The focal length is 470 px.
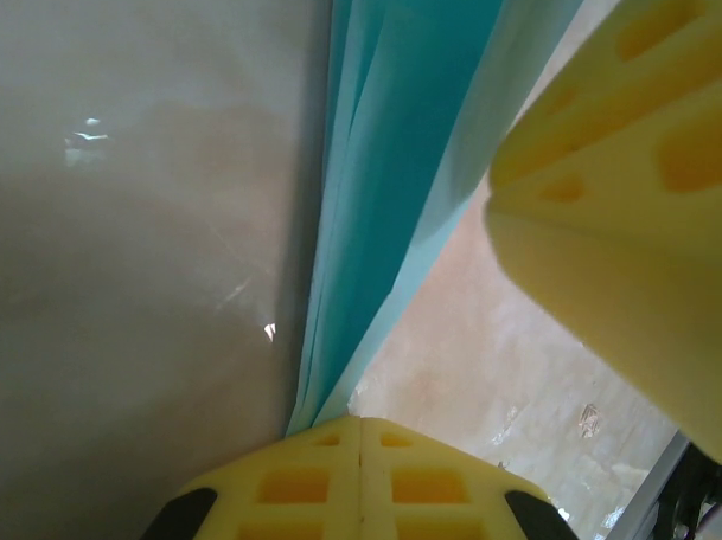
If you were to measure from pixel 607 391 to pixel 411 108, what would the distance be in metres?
0.170

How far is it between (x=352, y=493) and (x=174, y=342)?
33 millimetres

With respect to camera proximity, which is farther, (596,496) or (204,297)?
(596,496)

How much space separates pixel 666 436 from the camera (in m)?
0.296

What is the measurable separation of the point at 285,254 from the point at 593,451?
0.189 metres

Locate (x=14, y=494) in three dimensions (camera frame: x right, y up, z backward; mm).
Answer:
(-43, -28, -58)

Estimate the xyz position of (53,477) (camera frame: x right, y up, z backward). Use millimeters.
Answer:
(-40, -27, -60)

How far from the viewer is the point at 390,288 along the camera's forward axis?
0.299ft

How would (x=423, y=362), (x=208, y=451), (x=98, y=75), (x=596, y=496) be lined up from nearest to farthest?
(x=98, y=75), (x=208, y=451), (x=423, y=362), (x=596, y=496)

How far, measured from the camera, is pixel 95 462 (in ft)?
0.207

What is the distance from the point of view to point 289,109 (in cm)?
7.1

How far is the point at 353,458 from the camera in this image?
72mm

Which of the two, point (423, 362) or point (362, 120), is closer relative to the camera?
point (362, 120)

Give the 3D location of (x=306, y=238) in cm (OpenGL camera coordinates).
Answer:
(-0.9, 0.5, -7.8)

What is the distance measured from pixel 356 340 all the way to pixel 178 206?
42 mm

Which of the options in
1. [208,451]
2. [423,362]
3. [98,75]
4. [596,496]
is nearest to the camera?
[98,75]

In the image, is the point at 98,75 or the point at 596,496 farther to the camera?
the point at 596,496

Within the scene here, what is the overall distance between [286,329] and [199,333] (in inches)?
0.60

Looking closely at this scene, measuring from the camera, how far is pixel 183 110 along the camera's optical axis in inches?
2.40

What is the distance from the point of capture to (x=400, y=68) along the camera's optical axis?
8.0 cm

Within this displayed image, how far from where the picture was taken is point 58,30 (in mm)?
51

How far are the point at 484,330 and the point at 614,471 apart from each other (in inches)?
6.66

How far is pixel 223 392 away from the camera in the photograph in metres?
0.074
